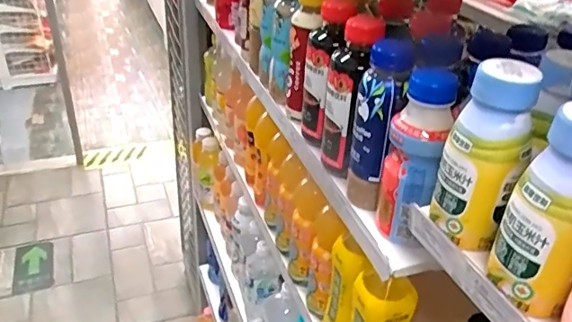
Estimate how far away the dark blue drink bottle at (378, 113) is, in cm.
50.2
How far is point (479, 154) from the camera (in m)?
0.329
